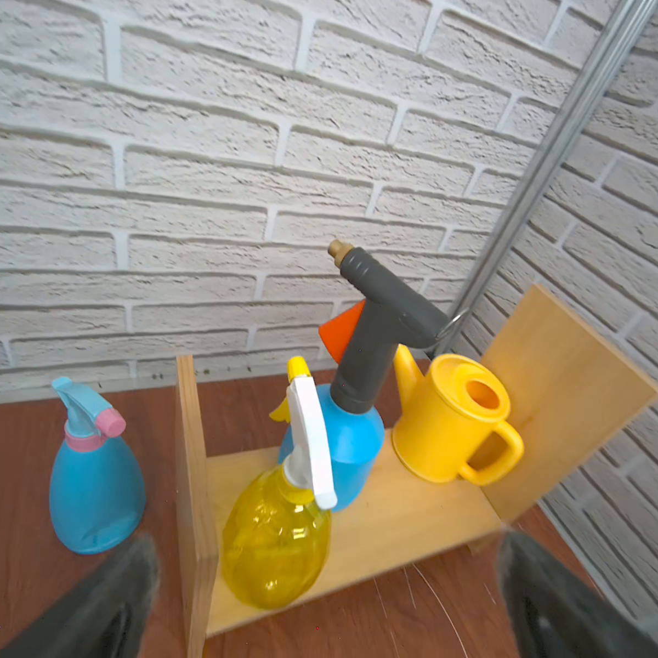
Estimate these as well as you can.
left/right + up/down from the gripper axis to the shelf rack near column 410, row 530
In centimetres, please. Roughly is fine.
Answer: It's 9cm right and 27cm down.
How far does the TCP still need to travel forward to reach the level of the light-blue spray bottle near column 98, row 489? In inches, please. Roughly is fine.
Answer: 7in or so.
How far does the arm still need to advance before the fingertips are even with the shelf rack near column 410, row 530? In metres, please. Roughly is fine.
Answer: About 0.21m.
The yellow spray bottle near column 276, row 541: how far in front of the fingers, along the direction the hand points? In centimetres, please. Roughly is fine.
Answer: It's 12cm.
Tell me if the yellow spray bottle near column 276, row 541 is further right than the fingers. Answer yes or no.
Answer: no
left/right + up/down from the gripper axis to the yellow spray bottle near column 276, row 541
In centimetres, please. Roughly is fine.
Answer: It's 4cm left and 16cm down.
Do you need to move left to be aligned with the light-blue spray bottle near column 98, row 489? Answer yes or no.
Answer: yes
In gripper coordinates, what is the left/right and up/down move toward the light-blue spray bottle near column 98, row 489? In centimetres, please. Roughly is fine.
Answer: Move the gripper 21cm left and 17cm down.
